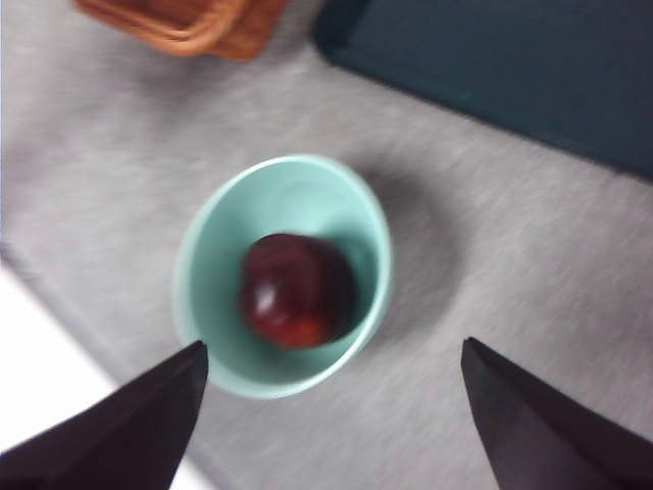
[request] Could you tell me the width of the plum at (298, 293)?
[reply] Around 6.0 cm, I'd say.
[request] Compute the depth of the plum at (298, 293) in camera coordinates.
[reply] Maybe 22.3 cm.
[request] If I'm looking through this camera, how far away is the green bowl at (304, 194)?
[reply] Approximately 26.7 cm.
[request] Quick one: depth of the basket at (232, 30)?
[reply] Roughly 30.2 cm from the viewpoint.
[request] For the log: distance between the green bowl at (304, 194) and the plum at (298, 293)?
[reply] My estimate is 6.9 cm.
